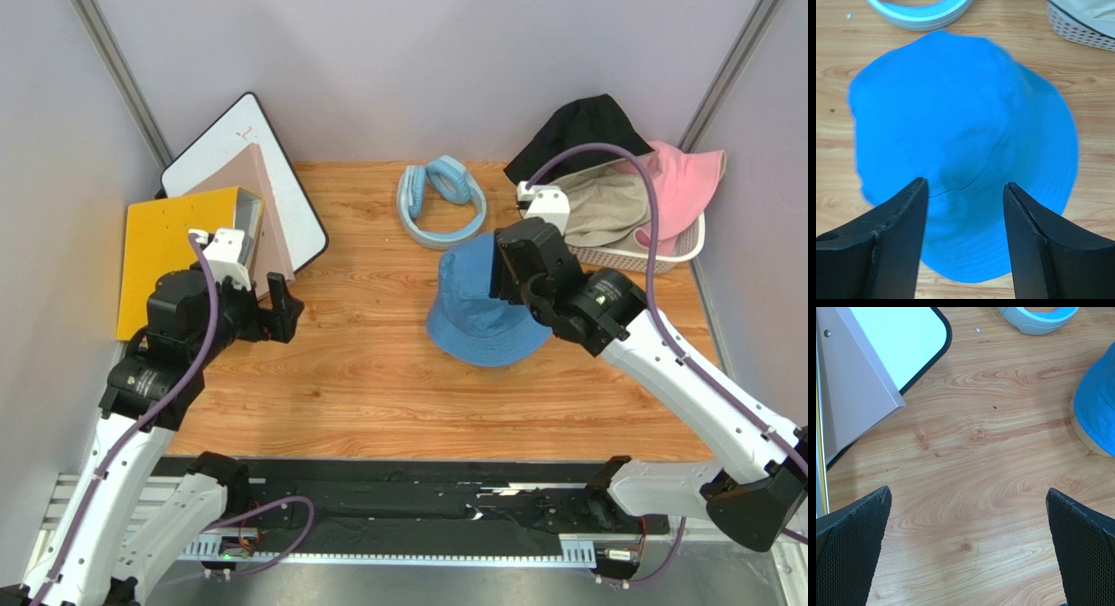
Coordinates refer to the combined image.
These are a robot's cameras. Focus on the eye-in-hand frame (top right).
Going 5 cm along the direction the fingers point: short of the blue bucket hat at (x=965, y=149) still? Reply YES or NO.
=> NO
